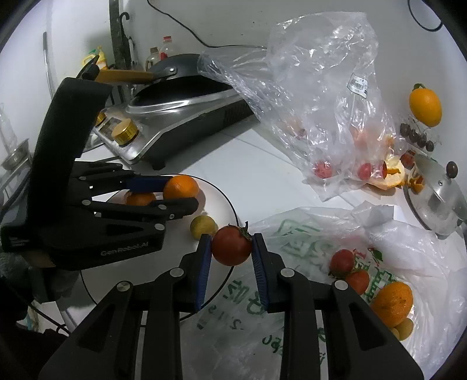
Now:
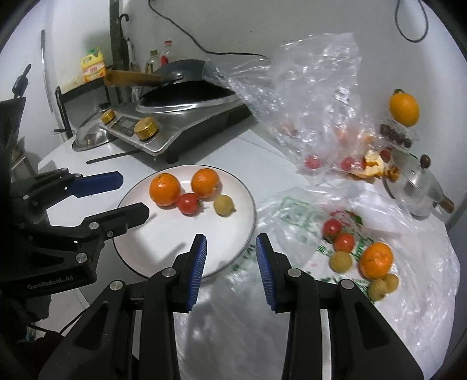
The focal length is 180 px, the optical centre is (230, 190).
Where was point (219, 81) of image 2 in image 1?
[215, 75]
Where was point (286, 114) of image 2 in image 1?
[292, 110]
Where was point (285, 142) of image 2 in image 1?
[291, 144]
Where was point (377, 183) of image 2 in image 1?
[398, 194]
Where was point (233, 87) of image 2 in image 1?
[230, 80]
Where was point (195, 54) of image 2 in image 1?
[196, 49]
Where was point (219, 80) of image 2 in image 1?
[215, 73]
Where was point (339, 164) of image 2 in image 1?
[355, 171]
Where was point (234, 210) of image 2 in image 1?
hidden
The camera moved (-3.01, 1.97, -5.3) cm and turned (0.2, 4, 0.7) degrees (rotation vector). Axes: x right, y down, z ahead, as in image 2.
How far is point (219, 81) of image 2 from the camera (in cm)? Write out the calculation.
Same point in image 1: (215, 75)
Lens distortion: too large to triangulate
Depth ≈ 37.6 cm
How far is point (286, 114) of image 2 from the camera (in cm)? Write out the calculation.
Same point in image 1: (292, 110)
Lens distortion: too large to triangulate
Depth ≈ 31.3 cm
